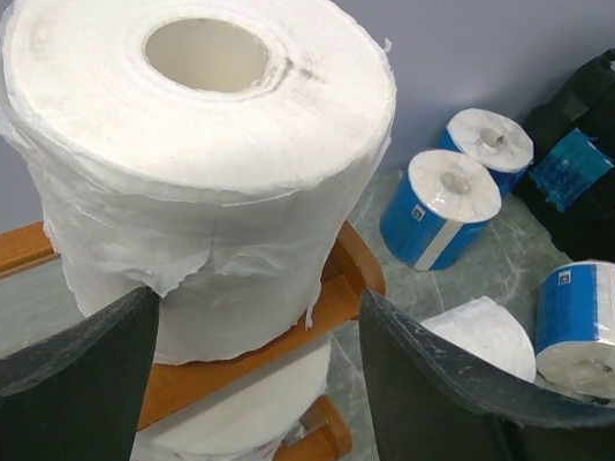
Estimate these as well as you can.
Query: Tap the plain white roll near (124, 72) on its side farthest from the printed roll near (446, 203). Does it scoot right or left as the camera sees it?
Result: Right
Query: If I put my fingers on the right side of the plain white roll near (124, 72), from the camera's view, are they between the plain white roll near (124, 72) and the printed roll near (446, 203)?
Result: Yes
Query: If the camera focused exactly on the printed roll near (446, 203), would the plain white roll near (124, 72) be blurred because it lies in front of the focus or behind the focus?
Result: In front of the focus
